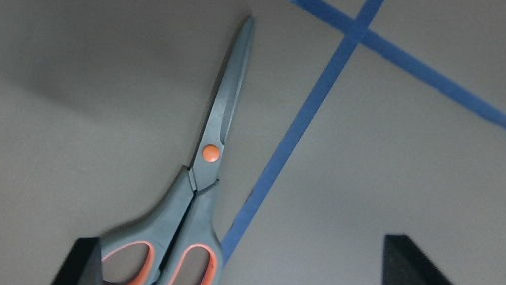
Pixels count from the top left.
(1) The handle at (196,234), left of the hand or right of it?
Solution: left
(2) How far away along the pointing direction is the handle at (196,234) from the gripper fingertips (cm)? Roughly is fine. Say it as you would aloud.
Solution: eleven centimetres
